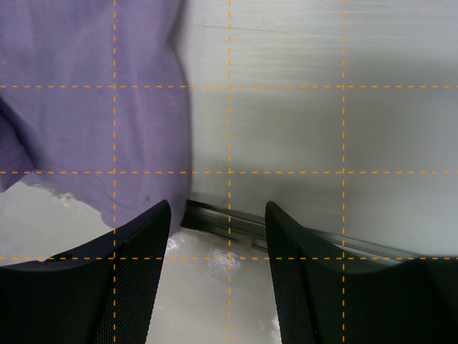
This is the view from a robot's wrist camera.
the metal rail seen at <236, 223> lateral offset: Right 0.4 inches.
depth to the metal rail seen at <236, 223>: 6.4 inches.
